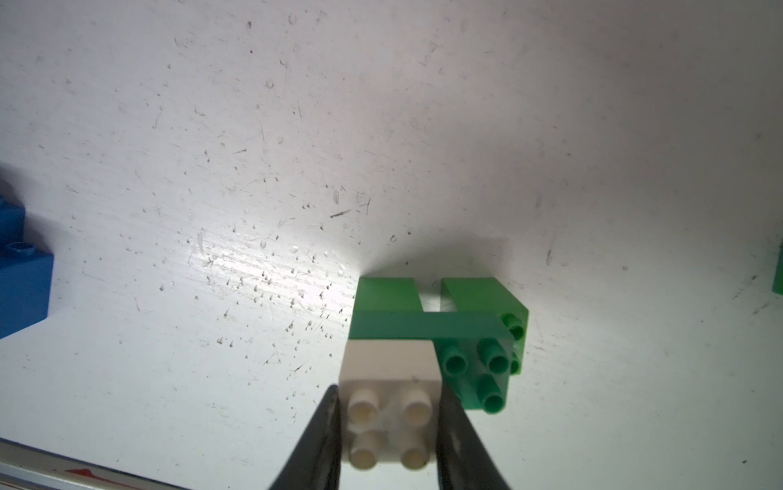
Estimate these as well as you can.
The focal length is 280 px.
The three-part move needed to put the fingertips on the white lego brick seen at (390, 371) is 0.0in to the left, 0.8in up and 0.2in back.
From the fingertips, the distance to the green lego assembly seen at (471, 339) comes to 1.5in.
